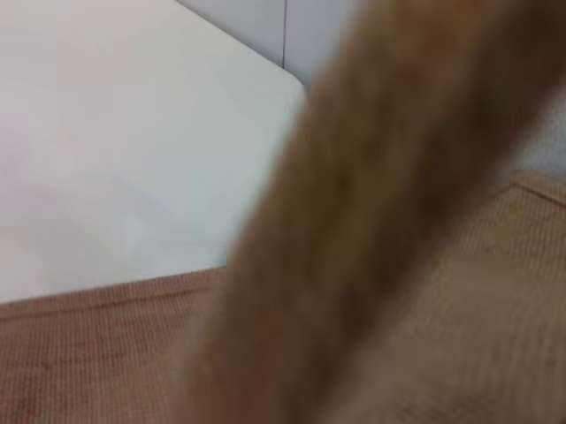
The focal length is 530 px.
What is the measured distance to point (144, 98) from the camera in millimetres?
429

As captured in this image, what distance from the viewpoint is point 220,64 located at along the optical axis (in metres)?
0.481

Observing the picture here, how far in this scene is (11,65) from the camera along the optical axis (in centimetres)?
43.2

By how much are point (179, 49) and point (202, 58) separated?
24mm

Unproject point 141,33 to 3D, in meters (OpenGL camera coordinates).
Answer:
(-0.136, 0.167, -0.501)

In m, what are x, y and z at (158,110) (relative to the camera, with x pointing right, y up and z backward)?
(-0.101, 0.080, -0.419)

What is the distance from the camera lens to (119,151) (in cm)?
37.1

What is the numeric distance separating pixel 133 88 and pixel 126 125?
54 mm

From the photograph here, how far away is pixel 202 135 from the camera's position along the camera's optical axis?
1.304 ft

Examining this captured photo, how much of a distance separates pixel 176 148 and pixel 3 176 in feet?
0.360

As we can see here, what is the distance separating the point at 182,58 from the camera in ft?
1.578

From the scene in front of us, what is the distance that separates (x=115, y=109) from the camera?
40.9 centimetres

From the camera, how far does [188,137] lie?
39.5 cm

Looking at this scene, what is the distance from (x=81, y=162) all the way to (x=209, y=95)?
0.425 ft

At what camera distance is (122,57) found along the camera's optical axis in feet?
1.528

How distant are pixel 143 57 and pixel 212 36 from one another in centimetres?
7.5

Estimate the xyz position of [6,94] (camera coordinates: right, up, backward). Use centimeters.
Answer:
(-21.1, 8.8, -40.4)
